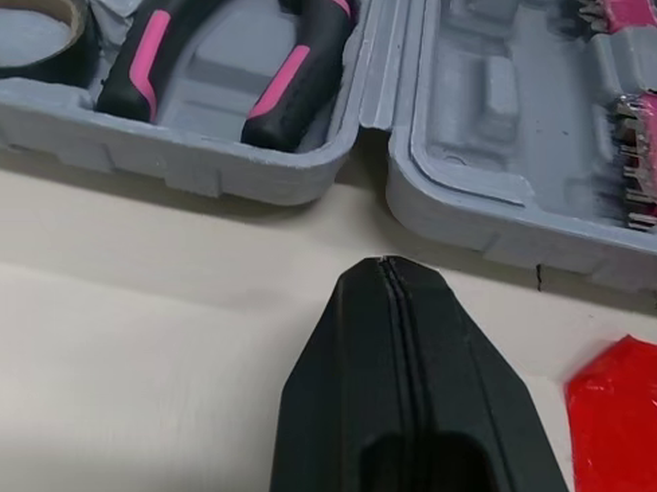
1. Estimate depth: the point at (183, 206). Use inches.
It's 4.7 in away.
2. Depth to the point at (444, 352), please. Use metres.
Somewhere near 0.068 m.
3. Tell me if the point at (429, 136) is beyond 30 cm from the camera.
Nope.
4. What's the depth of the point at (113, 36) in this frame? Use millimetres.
Around 136 mm.
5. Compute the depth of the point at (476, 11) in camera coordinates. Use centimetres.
Roughly 16.5 cm.
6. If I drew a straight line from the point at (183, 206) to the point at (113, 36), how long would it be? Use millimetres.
It's about 54 mm.
